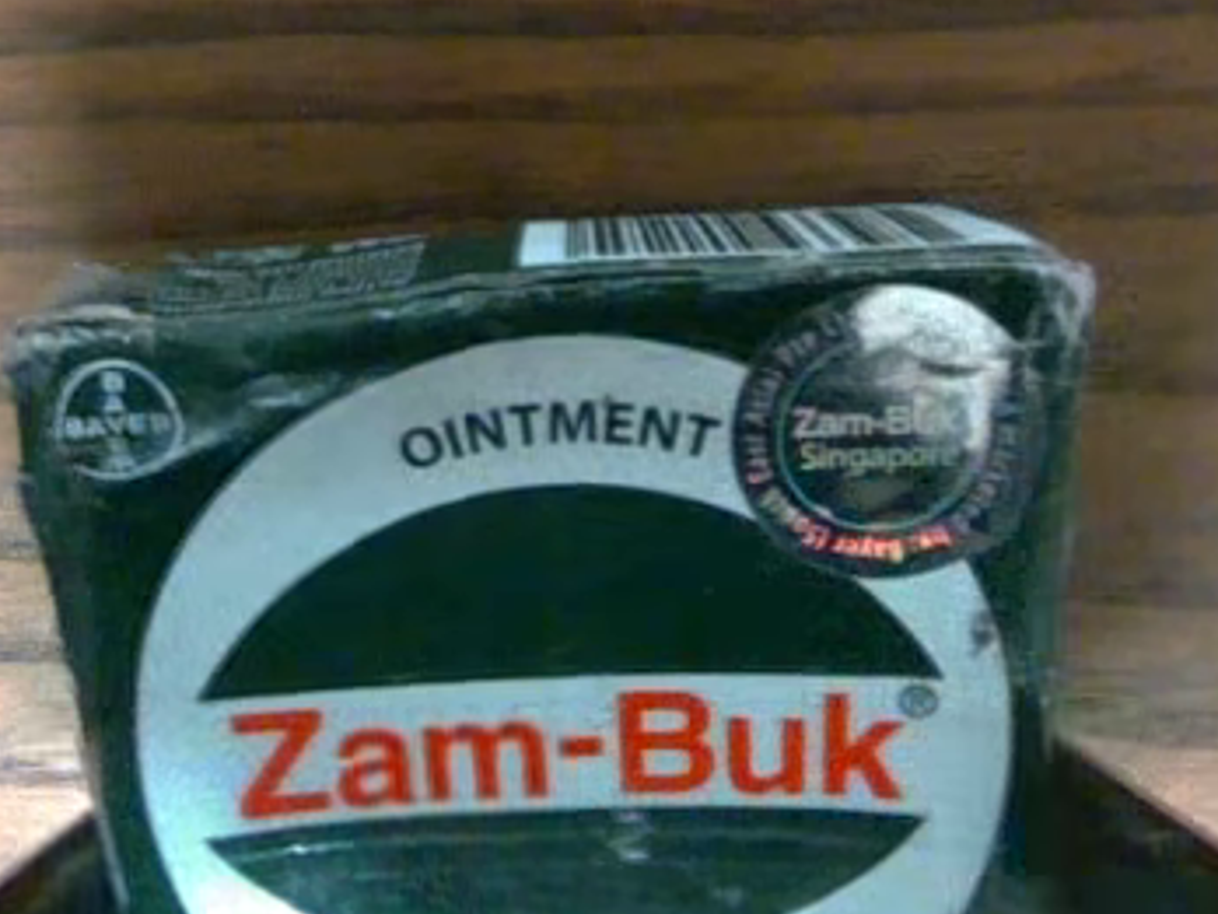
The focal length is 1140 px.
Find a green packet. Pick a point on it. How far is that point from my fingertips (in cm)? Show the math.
Where the fingertips would meet: at (564, 854), depth ≈ 9.5 cm
Green packet: at (551, 516), depth ≈ 6.6 cm
Forward = object depth - fingertip depth = 6.6 - 9.5 = -2.9 cm
Right of the fingertips ≈ -0.1 cm
Down from the fingertips ≈ -3.0 cm
Distance = √(forward² + right² + down²) = √((-2.9)² + (-0.1)² + (-3.0)²) = 4.2 cm
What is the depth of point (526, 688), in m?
0.067
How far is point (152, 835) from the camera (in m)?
0.070
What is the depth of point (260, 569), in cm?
6.6
